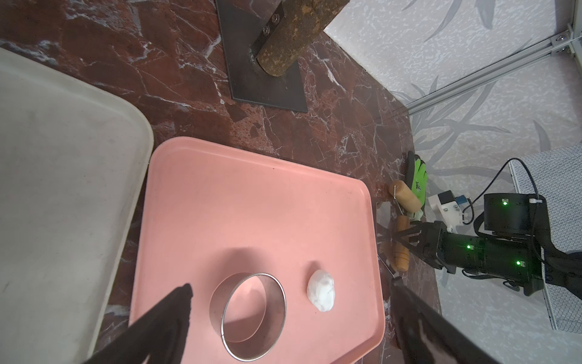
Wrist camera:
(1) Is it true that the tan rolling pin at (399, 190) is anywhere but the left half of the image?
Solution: yes
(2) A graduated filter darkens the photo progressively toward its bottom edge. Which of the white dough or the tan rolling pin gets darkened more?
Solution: the white dough
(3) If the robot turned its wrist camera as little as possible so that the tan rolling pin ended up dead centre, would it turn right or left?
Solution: right
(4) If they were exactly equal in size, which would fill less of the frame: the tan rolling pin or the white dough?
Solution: the tan rolling pin
